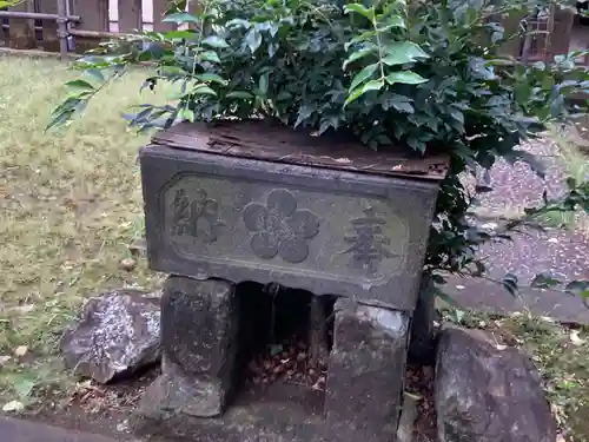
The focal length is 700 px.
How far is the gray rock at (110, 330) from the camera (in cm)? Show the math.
Endpoints: (61, 337), (160, 337)
Actual size ≈ 30.6 cm
Size in the image = 160 - 61 = 99 px
Depth = focal length × actual size / size in the image = 700 × 30.6 / 99 = 216.4 cm
